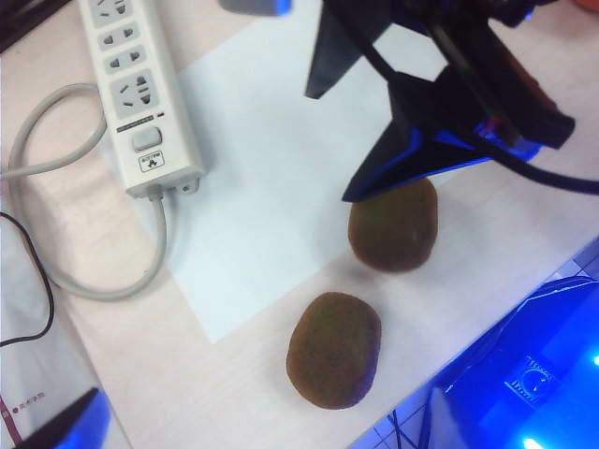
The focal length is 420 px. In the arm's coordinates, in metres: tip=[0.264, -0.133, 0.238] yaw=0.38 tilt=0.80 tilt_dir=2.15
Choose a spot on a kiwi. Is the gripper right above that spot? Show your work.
Kiwi: pixel (335, 339)
Spot straight below the gripper: (343, 366)
Gap right in the picture ≈ -0.005 m
Gap up in the picture ≈ 0.015 m
Picture right, in the arm's axes = (cos(yaw), sin(yaw)) = (cos(0.38), sin(0.38)) = (0.929, 0.371)
Picture up, in the arm's axes = (-sin(yaw), cos(yaw)) = (-0.371, 0.929)
Move = gap right * picture right + gap up * picture up = -0.005 * (0.929, 0.371) + 0.015 * (-0.371, 0.929) = (-0.010, 0.012) m
New position = tip + move = (0.264, -0.133) + (-0.010, 0.012) = (0.254, -0.121) m
Distance to move = sqrt((-0.010)^2 + 0.012^2) = 0.016 m
Lined up (within 0.02 m)? 0.016 < 0.02, so yes
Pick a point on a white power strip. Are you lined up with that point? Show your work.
White power strip: pixel (156, 150)
Spot straight below the gripper: (343, 366)
Gap right in the picture ≈ -0.138 m
Gap up in the picture ≈ 0.147 m
Picture right, in the arm's axes = (cos(yaw), sin(yaw)) = (cos(0.38), sin(0.38)) = (0.929, 0.371)
Picture up, in the arm's axes = (-sin(yaw), cos(yaw)) = (-0.371, 0.929)
Move = gap right * picture right + gap up * picture up = -0.138 * (0.929, 0.371) + 0.147 * (-0.371, 0.929) = (-0.183, 0.085) m
New position = tip + move = (0.264, -0.133) + (-0.183, 0.085) = (0.081, -0.048) m
Distance to move = sqrt((-0.183)^2 + 0.085^2) = 0.202 m
Lined up (within 0.02 m)? 0.202 >= 0.02, so no
